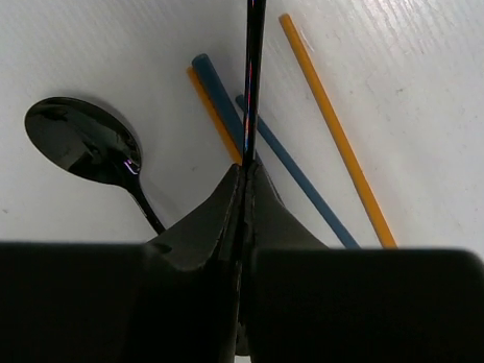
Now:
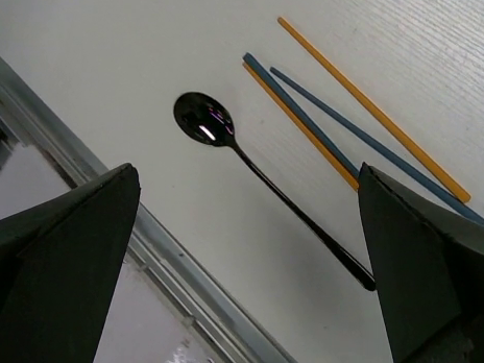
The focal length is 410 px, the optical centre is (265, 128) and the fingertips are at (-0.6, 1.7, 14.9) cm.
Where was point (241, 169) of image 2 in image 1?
[138, 224]
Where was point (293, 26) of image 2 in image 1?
[303, 39]
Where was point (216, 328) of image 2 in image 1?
out of view
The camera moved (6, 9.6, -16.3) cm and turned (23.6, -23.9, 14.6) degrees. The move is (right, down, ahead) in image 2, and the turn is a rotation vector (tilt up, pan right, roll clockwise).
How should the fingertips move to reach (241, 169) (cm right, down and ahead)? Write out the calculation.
In image 1: (138, 224)
Lens distortion: small
Corrected for the turn = (138, 224) rotated by (-23.6, 23.9, -14.6) degrees = (364, 442)
Disparity in y = 442 - 169 = 273 px
Pixels from centre = 442 - 128 = 314 px
Depth = (focal length · move down - pixels from centre · move ahead) / disparity = (410 · 9.6 - 314 · (-16.3)) / 273 = (3936 - (-5118.2)) / 273 = 9054.2 / 273 = 33.2 cm
Right of the camera = (x - centre x) · depth / focal length = (241 - 265) · 33.2 / 410 = -1.9 cm
Down from the camera = (y - centre y) · depth / focal length = (169 - 128) · 33.2 / 410 = 3.3 cm
Offset = (right, down, depth) - fingertips = (-1.9, 3.3, 33.2) - (-0.6, 1.7, 14.9) = (-1.3, 1.6, 18.3) cm
Would closing now pinch that exact spot? no
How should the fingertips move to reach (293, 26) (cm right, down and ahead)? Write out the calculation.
In image 1: (303, 39)
Lens distortion: small
Corrected for the turn = (303, 39) rotated by (-23.6, 23.9, -14.6) degrees = (488, 179)
Disparity in x = 488 - 293 = 195 px
Pixels from centre = 488 - 265 = 223 px
Depth = (focal length · move right - pixels from centre · move ahead) / disparity = (410 · 6 - 223 · (-16.3)) / 195 = (2460 - (-3634.9)) / 195 = 6094.9 / 195 = 31.3 cm
Right of the camera = (x - centre x) · depth / focal length = (293 - 265) · 31.3 / 410 = 2.1 cm
Down from the camera = (y - centre y) · depth / focal length = (26 - 128) · 31.3 / 410 = -7.8 cm
Offset = (right, down, depth) - fingertips = (2.1, -7.8, 31.3) - (-0.6, 1.7, 14.9) = (2.7, -9.5, 16.4) cm
Would closing now pinch that exact spot? no
